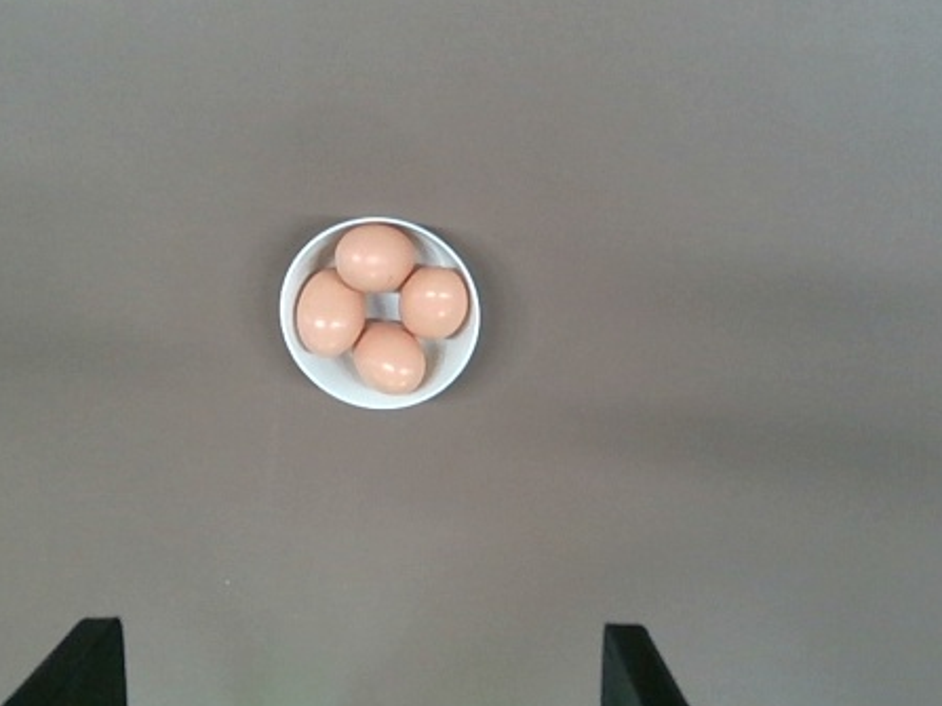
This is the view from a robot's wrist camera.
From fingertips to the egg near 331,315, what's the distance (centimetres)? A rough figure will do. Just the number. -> 33
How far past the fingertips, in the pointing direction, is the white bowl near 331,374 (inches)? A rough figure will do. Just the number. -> 13
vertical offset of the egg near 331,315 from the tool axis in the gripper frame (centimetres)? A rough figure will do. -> up by 4
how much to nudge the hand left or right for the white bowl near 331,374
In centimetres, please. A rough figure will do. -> left by 4
